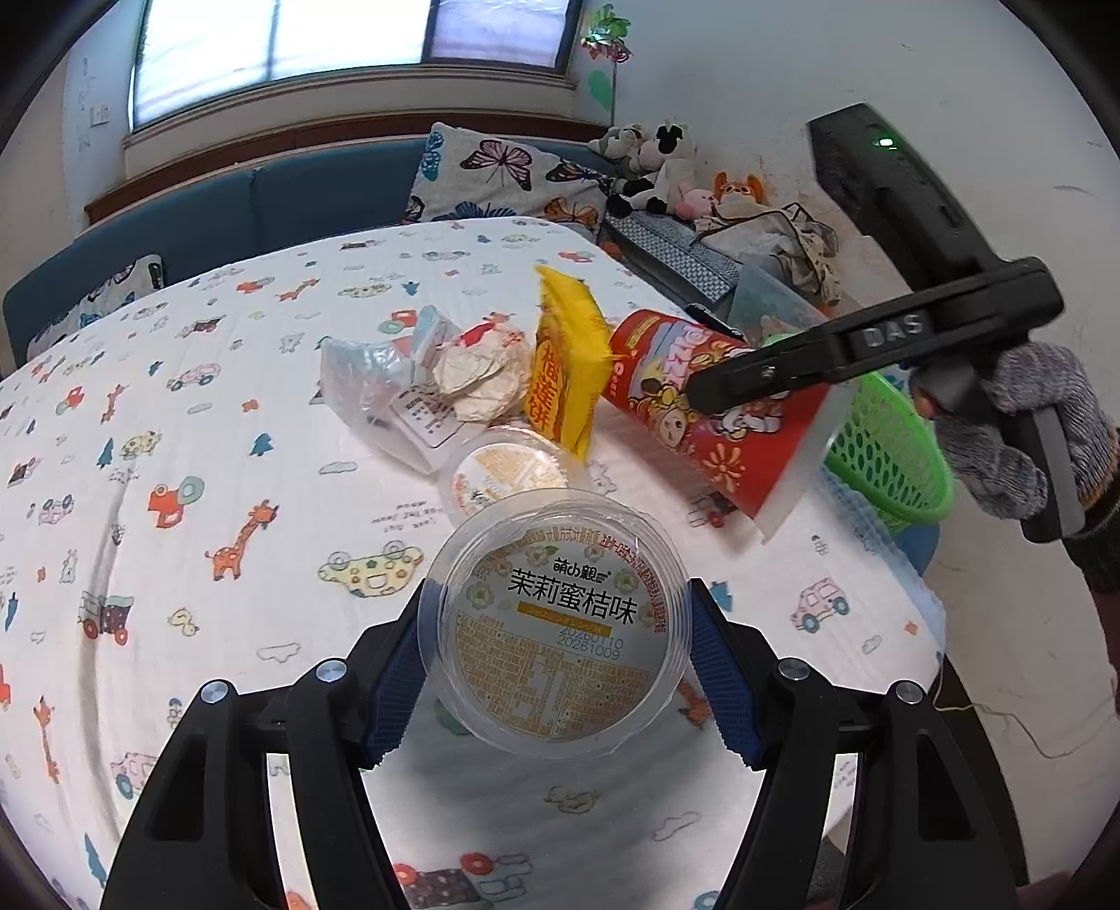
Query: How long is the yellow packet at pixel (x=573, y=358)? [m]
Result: ~0.088 m
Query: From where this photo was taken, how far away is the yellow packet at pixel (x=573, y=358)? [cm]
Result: ~18.9 cm
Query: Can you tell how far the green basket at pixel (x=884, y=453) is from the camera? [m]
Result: ~0.440 m
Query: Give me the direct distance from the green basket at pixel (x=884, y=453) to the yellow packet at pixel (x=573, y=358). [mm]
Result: ~485 mm
